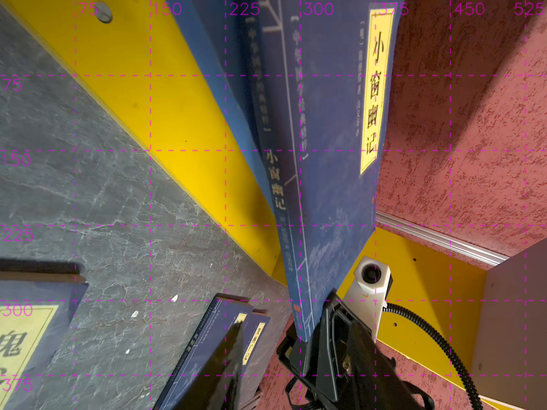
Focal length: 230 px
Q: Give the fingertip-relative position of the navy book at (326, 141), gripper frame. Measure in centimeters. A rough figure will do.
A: It's 2 cm right, 6 cm up and 5 cm forward.
